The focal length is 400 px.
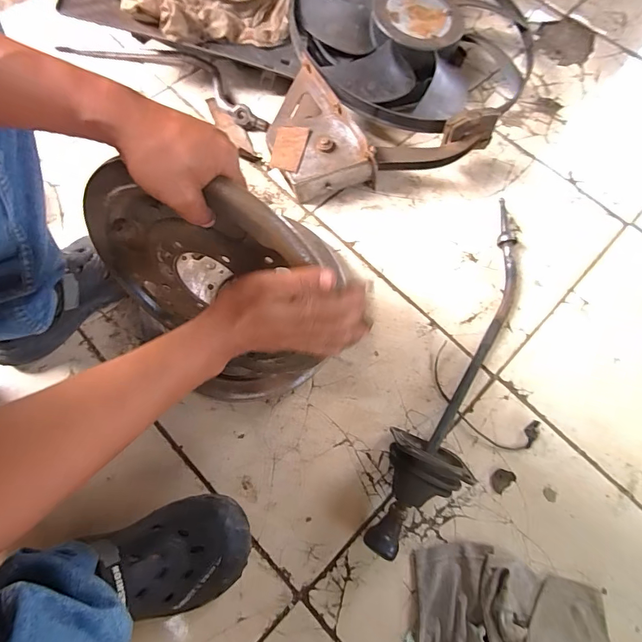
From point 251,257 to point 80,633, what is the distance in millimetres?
362

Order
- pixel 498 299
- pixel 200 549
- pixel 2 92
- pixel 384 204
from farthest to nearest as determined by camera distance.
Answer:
pixel 384 204 > pixel 498 299 > pixel 200 549 > pixel 2 92

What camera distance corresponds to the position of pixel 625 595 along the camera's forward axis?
19.70 inches

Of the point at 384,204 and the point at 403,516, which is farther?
the point at 384,204

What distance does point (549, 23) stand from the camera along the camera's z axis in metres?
0.88

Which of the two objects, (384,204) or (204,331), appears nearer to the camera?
(204,331)

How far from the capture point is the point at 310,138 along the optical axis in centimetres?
67.3

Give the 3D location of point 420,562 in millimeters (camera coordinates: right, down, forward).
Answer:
(127, 307, 515)

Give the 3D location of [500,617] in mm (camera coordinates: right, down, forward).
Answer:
(208, 343, 467)

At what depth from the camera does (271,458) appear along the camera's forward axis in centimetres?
56.2

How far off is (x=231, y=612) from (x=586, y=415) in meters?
0.55

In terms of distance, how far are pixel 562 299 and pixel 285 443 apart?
49.0 centimetres

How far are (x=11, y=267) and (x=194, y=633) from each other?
1.577 ft

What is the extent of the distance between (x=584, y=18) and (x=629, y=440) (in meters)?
0.89

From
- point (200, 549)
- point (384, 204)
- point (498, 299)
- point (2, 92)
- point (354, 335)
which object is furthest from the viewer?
point (384, 204)

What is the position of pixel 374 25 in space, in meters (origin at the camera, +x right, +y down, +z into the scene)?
(0.096, -0.533, 0.727)

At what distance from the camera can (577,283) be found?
0.65m

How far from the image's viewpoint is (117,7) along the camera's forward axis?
2.254 feet

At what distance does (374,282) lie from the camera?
66.5 cm

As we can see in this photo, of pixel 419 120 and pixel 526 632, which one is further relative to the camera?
pixel 419 120

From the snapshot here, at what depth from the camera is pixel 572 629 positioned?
1.571ft

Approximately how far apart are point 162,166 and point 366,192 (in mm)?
479

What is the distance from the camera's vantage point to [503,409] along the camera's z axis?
589 millimetres
